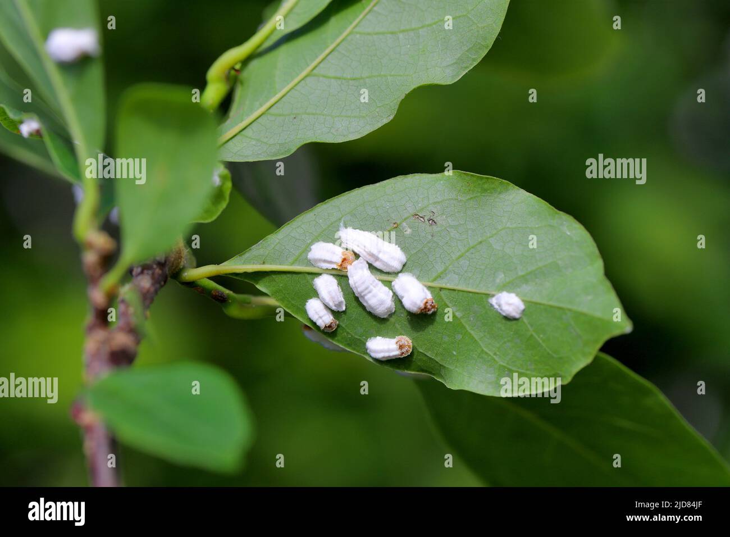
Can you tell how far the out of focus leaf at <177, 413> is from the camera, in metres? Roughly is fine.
0.09 metres.
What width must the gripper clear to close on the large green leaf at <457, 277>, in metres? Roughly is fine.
I'd put it at 0.03 metres.
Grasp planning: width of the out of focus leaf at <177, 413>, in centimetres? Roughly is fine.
Something like 1 centimetre.
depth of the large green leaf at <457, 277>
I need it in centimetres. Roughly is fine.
Roughly 12 centimetres.
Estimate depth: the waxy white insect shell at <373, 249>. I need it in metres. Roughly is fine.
Somewhere near 0.13 metres.
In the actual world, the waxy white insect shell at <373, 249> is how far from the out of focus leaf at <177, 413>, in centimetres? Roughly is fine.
Estimated: 4 centimetres.
